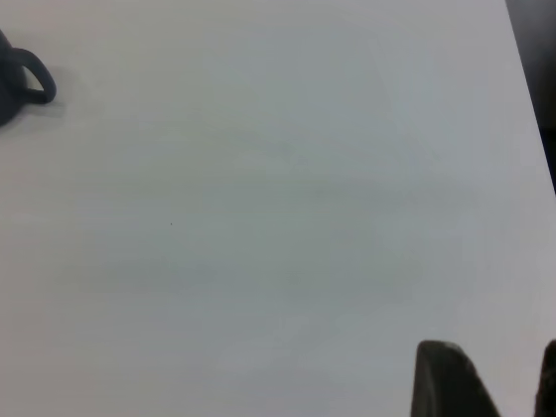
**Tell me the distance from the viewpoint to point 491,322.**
Roughly 49.7 cm from the viewpoint.

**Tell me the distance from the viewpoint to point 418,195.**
Roughly 55.5 cm from the viewpoint.

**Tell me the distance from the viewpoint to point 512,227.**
Roughly 54.1 cm from the viewpoint.

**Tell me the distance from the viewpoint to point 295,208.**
Roughly 54.4 cm from the viewpoint.

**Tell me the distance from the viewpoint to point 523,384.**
Roughly 47.2 cm from the viewpoint.

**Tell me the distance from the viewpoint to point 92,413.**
Roughly 44.8 cm from the viewpoint.

